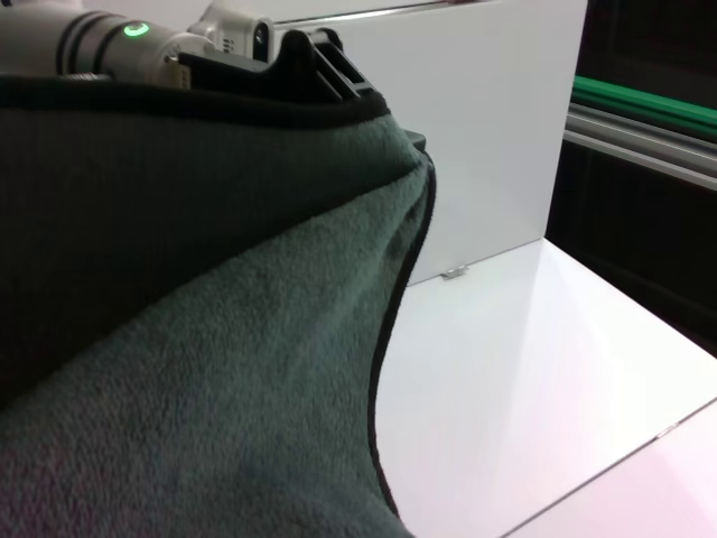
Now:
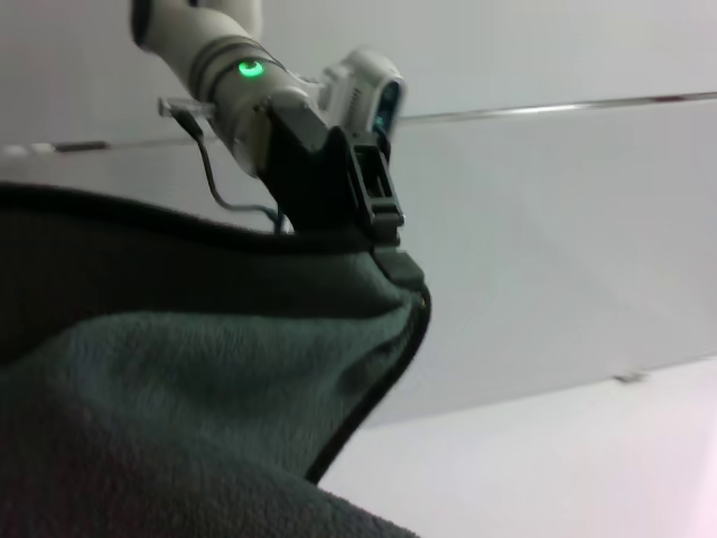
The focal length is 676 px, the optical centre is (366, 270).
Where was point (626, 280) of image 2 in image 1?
[442, 182]
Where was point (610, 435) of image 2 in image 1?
[440, 326]
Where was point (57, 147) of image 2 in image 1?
out of view
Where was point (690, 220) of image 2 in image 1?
[492, 119]
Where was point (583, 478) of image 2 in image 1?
[420, 368]
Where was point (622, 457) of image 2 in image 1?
[452, 344]
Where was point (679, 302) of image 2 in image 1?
[490, 197]
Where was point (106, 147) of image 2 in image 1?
out of view
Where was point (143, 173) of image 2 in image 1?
out of view
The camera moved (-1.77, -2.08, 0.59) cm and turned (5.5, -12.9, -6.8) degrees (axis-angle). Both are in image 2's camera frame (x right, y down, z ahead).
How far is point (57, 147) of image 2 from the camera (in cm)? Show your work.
Match in image 1: out of view, so can't triangulate
Depth: about 59.3 cm
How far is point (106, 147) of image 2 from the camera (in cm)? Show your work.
Match in image 1: out of view, so can't triangulate
Depth: about 60.6 cm
